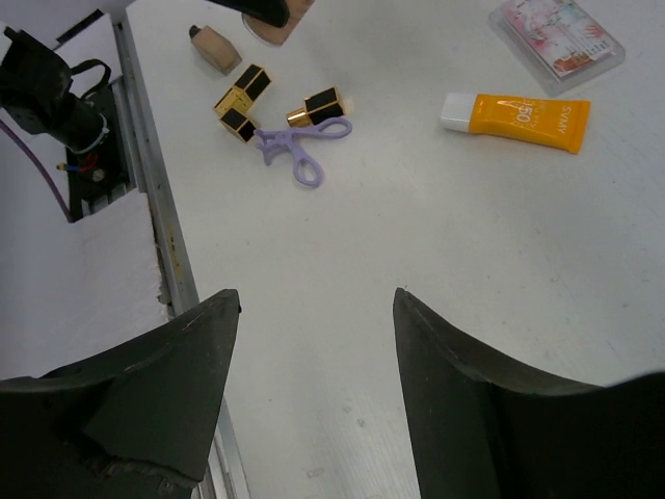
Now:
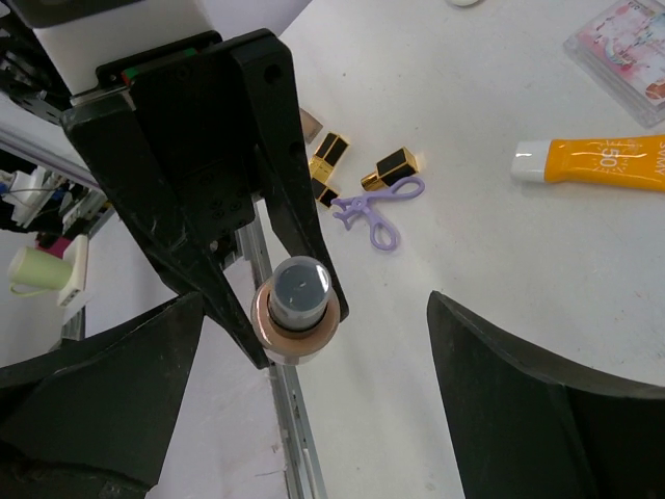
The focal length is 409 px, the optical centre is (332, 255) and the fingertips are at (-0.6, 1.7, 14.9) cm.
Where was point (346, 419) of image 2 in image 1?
[260, 352]
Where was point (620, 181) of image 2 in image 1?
[531, 136]
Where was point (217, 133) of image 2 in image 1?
out of view
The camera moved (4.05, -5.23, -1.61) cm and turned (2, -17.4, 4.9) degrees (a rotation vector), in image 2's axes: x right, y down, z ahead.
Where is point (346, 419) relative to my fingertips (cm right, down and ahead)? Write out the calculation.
In image 1: (260, 352)
Lens distortion: small
Corrected for the turn = (260, 352) rotated by (-2, 17.4, -4.9) degrees = (394, 367)
Disparity in y = 367 − 419 = -52 px
Pixels from centre = 367 − 255 = 112 px
Depth = (focal length × move down − pixels from centre × move ahead) / disparity = (409 × (-5.23) − 112 × (-1.61)) / (-52) = (-2139.07 − (-180.32)) / (-52) = -1958.75 / (-52) = 37.7 cm
Right of the camera = (x − centre x) × depth / focal length = (346 − 332) × 37.7 / 409 = 1.3 cm
Down from the camera = (y − centre y) × depth / focal length = (419 − 255) × 37.7 / 409 = 15.1 cm
From the fingertips = (right, down, depth) − fingertips = (1.3, 15.1, 37.7) − (-0.6, 1.7, 14.9) = (1.9, 13.4, 22.8) cm
Between the fingers? no
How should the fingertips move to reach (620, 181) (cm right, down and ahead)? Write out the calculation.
In image 1: (531, 136)
Lens distortion: small
Corrected for the turn = (531, 136) rotated by (-2, 17.4, -4.9) degrees = (700, 100)
Disparity in y = 100 − 181 = -81 px
Pixels from centre = 100 − 255 = -155 px
Depth = (focal length × move down − pixels from centre × move ahead) / disparity = (409 × (-5.23) − (-155) × (-1.61)) / (-81) = (-2139.07 − 249.55) / (-81) = -2388.62 / (-81) = 29.5 cm
Right of the camera ≈ 21.1 cm
Down from the camera ≈ -5.4 cm
From the fingertips = (right, down, depth) − fingertips = (21.1, -5.4, 29.5) − (-0.6, 1.7, 14.9) = (21.7, -7.1, 14.6) cm
Between the fingers? no
